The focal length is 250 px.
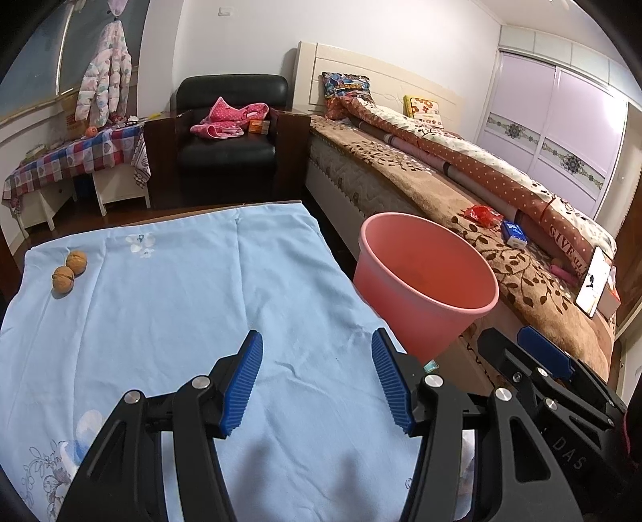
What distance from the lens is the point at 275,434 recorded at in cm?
15.9

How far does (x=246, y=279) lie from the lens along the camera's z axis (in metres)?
0.282

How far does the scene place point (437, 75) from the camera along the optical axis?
1619mm

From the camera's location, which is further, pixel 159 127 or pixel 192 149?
pixel 192 149

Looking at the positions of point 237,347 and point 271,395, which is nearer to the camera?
point 271,395

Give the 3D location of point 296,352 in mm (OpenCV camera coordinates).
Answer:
(-21, 74, 221)

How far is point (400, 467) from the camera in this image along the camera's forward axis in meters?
0.142

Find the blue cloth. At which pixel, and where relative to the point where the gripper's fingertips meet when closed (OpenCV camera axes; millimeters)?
(181,304), offset (-149, 0, 106)

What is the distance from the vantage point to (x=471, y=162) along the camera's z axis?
2.075ft

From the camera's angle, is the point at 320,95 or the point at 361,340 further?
the point at 320,95

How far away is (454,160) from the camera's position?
706mm

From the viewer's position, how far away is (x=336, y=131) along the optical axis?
3.637ft

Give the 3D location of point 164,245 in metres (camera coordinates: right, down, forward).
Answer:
(-0.212, -0.037, 0.292)

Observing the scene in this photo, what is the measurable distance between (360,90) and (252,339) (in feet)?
6.524

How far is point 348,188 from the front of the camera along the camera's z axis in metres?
0.952

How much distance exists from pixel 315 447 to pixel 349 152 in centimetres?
96.8

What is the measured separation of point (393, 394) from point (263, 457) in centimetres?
13.0

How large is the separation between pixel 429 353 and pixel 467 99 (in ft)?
9.713
